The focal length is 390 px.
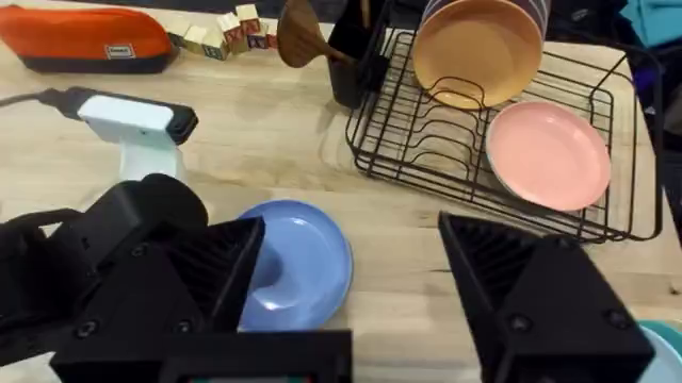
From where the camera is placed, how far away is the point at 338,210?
0.552 meters

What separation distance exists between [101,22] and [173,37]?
105mm

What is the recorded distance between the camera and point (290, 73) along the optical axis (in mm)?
638

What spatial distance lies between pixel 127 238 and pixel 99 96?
145 mm

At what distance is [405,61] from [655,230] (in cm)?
43.7

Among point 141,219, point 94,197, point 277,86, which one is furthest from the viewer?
point 277,86

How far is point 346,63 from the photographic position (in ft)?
1.640

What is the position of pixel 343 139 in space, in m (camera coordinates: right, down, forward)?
(-0.003, -0.071, 0.595)

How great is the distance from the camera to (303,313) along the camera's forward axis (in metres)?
0.491

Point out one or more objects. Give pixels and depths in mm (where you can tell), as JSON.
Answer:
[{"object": "rack", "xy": [476, 192]}, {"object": "dark holder", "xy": [357, 59]}, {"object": "peach-orange plate", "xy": [477, 48], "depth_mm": 562}, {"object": "wooden spoon", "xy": [304, 37], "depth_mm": 427}, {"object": "pink plate", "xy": [549, 154], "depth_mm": 576}]

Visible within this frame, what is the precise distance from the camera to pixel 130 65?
60.3 centimetres

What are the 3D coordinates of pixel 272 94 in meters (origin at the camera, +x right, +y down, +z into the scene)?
(-0.117, -0.147, 0.619)

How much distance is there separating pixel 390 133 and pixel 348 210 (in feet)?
0.463

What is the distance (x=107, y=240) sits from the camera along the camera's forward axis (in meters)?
0.251

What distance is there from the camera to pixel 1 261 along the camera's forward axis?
238 mm

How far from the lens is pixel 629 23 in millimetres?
1611

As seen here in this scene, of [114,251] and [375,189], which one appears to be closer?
[114,251]
